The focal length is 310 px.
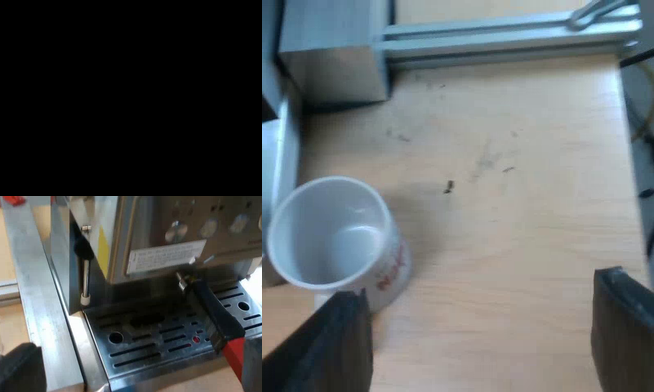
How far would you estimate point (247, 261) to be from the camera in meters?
0.51

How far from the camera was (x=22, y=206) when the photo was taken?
0.59m

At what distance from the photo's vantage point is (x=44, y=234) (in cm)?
55.2

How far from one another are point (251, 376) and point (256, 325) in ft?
1.30

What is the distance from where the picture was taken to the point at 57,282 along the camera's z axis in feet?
1.55

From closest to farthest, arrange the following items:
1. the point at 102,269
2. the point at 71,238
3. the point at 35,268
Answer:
the point at 102,269 → the point at 71,238 → the point at 35,268

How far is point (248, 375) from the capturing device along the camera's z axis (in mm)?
113

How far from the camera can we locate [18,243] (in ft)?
1.71

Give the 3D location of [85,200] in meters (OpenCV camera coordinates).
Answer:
(-0.039, -0.081, 0.268)

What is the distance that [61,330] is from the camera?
0.42m

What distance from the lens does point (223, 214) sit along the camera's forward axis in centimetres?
23.9

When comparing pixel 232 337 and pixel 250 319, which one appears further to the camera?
pixel 250 319

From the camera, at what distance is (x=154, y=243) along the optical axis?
0.765ft

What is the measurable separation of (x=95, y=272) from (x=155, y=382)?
163 millimetres

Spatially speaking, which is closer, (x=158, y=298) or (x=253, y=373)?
(x=253, y=373)

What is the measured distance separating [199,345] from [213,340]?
154 millimetres

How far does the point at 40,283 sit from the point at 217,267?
0.28 metres

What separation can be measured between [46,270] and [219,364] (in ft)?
0.98

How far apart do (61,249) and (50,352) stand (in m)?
0.13

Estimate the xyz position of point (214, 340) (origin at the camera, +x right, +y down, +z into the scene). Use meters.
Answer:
(0.077, 0.043, 0.281)

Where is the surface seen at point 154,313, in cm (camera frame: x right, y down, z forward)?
(3.5, 2.9, 45.8)

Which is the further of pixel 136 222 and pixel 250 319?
pixel 250 319

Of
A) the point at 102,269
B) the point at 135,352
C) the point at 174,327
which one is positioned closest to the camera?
the point at 102,269
